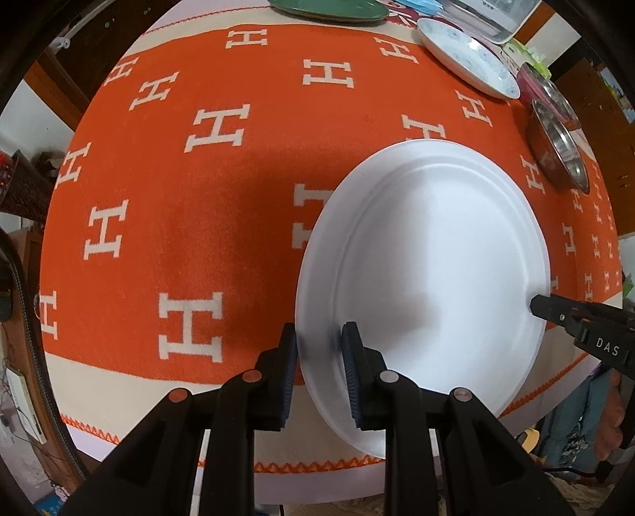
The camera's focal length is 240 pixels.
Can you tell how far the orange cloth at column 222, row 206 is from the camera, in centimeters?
14.8 cm

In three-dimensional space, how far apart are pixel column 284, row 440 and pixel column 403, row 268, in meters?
0.137 m

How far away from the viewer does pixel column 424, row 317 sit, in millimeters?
144 mm

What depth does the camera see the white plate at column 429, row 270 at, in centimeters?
14.4 cm

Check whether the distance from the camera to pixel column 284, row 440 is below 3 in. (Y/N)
N

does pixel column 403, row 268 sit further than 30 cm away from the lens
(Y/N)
N

